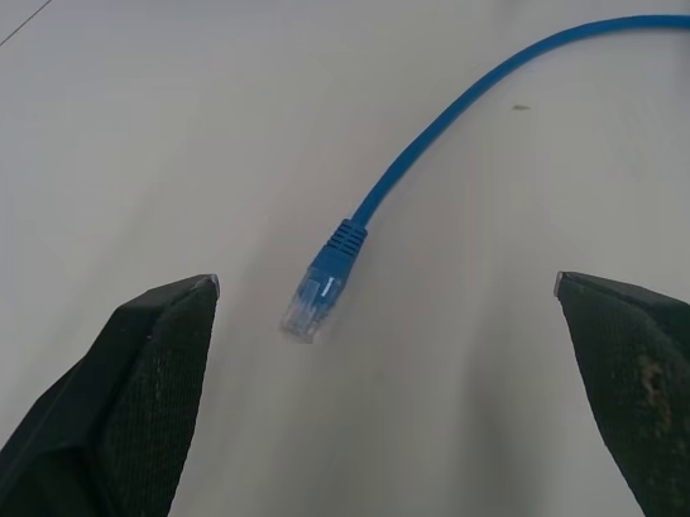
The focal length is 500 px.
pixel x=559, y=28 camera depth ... 20.5 cm.
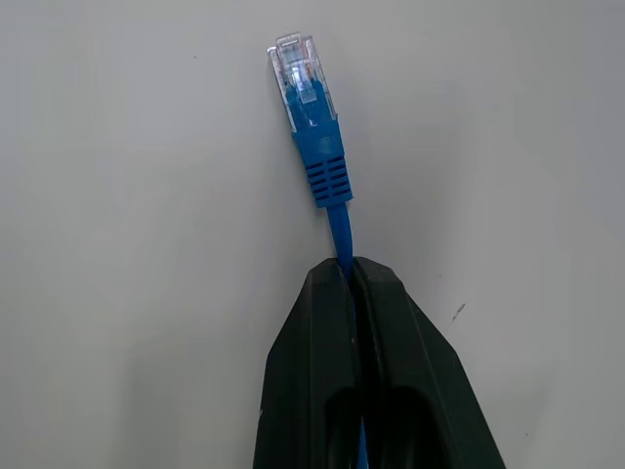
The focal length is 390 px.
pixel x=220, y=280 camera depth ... 11.3 cm.
